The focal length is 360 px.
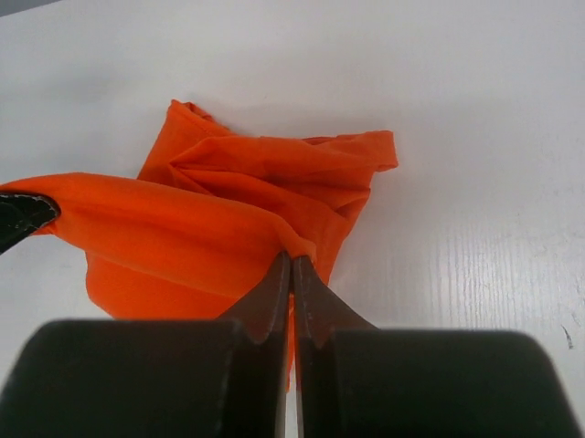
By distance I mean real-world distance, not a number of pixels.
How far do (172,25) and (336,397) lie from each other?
1.235 ft

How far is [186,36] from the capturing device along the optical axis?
32.6 cm

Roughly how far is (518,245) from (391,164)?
0.105 metres

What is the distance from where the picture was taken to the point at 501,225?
25.0 cm

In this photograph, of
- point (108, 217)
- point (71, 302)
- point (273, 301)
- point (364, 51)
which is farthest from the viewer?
point (71, 302)

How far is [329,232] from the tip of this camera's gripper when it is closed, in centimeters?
9.3

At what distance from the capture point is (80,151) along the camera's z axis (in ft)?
1.135

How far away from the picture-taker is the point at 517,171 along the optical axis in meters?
0.249

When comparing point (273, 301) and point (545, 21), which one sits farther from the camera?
point (545, 21)

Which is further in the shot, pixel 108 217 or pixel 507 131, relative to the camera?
pixel 507 131

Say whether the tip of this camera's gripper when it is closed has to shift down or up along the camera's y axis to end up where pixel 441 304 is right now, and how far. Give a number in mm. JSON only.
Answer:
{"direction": "down", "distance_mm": 45}

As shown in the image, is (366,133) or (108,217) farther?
(366,133)

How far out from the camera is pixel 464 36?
0.265m

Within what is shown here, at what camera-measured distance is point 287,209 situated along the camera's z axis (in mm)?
237

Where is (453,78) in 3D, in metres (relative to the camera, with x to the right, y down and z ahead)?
(0.120, -0.105, 0.265)

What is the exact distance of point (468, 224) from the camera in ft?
0.838

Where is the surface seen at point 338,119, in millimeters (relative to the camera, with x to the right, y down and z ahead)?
(36, -79, 284)

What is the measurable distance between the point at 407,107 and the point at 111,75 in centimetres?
27.9

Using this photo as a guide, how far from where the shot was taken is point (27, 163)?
1.196 ft

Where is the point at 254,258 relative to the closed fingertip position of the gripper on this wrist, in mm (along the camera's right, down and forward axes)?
(-17, 1, 20)

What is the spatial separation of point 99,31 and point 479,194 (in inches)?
15.01

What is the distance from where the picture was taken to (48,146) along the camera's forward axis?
35.8 cm

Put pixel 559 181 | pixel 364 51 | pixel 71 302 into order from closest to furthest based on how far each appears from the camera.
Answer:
pixel 559 181 → pixel 364 51 → pixel 71 302

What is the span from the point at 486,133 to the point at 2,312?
19.07 inches

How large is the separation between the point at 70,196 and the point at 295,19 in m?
0.226

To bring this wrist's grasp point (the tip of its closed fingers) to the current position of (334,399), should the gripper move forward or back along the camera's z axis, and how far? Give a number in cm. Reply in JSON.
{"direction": "back", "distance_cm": 11.3}

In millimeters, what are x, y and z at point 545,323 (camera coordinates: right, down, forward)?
(172, 72, 240)
